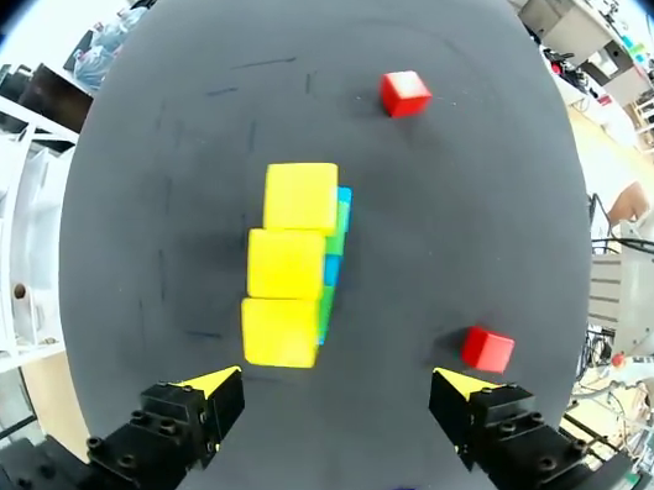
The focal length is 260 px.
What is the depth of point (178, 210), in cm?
19.7
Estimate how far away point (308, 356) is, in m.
0.11
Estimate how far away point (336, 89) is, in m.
0.19
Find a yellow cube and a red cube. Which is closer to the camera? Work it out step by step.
Yellow cube: pixel (278, 327), depth ≈ 10.9 cm
Red cube: pixel (487, 351), depth ≈ 17.0 cm
Compare the depths: 10.9 < 17.0
Closer: yellow cube
